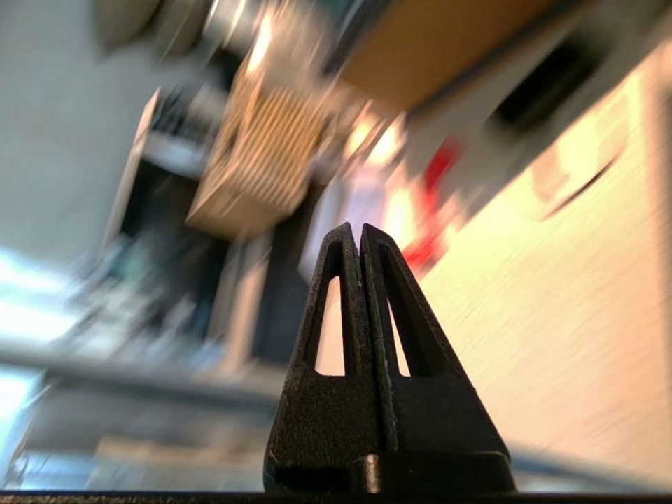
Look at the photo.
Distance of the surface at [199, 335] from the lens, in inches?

about 38.9 in

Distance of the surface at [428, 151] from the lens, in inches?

about 22.2 in

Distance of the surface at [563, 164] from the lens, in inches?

about 15.5 in

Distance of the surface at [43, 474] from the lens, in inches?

about 24.3 in

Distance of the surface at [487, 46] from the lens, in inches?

about 18.7 in

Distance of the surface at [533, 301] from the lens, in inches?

about 14.8 in

